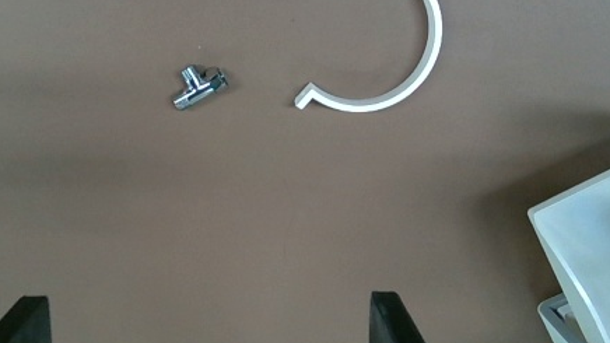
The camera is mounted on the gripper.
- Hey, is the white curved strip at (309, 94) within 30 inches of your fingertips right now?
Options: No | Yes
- Yes
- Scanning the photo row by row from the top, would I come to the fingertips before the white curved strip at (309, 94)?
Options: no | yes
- no
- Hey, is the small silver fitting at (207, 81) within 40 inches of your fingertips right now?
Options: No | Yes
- Yes
